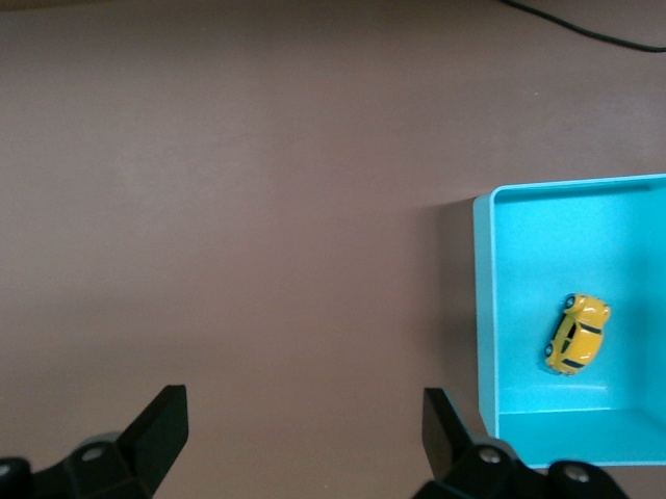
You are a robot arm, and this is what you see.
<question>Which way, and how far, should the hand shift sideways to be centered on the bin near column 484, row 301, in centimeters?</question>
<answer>Right by 19.8 cm</answer>
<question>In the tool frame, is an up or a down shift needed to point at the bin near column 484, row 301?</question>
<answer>Down</answer>
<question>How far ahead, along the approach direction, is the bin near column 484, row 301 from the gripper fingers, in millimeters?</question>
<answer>330 mm</answer>
